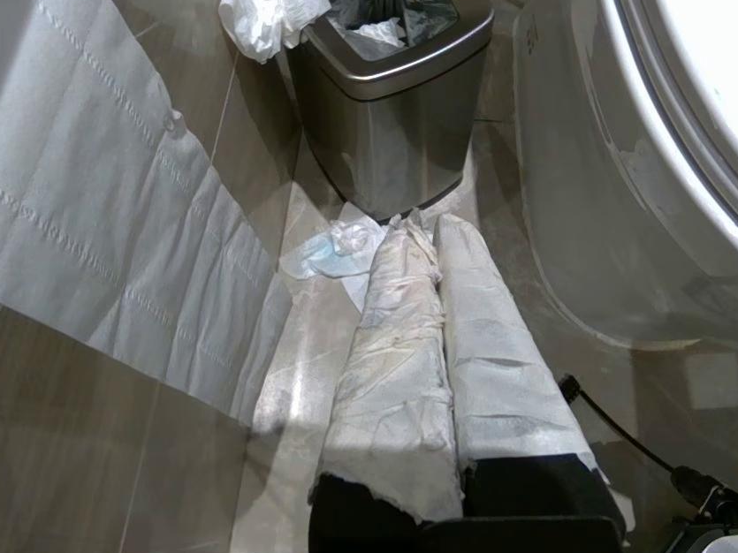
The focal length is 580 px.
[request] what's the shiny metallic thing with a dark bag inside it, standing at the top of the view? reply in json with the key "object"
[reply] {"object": "trash bin"}
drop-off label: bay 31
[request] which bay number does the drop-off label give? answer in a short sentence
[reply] the label says bay 31.
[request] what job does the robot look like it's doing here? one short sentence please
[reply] it seems to be picking up litter from a bathroom floor.
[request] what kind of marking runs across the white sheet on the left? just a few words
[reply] rows of embossed, stitch-like lines
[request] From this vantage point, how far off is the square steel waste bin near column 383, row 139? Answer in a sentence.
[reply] The distance between the lens and the square steel waste bin near column 383, row 139 is 63 centimeters.
